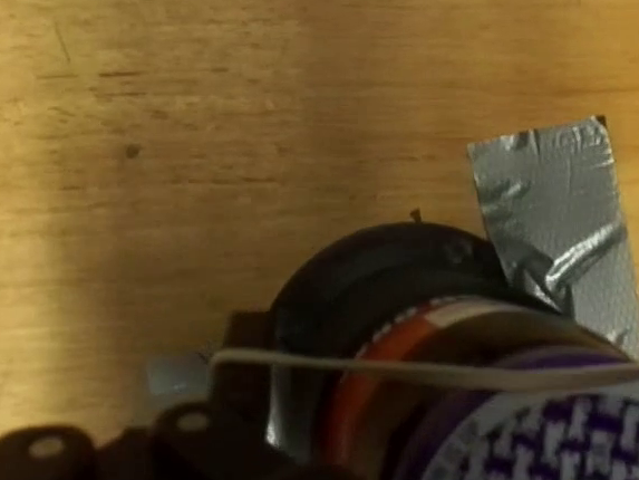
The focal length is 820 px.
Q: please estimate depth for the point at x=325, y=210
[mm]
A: 261 mm
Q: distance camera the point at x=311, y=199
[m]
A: 0.261 m
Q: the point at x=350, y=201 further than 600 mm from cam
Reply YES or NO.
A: NO
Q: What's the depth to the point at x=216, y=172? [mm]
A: 257 mm
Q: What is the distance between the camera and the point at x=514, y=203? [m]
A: 0.267 m
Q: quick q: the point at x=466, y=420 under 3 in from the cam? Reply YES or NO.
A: NO
